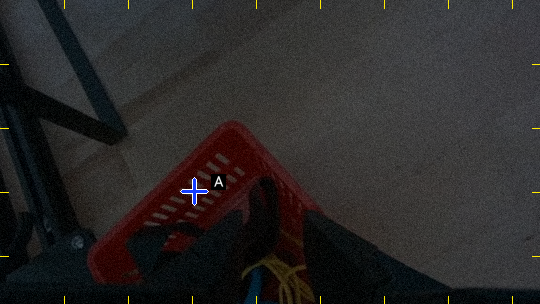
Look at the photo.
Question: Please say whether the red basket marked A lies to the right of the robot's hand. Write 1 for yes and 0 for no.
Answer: 0

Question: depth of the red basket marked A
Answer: The red basket marked A has a depth from the camera of 17.8 centimetres.

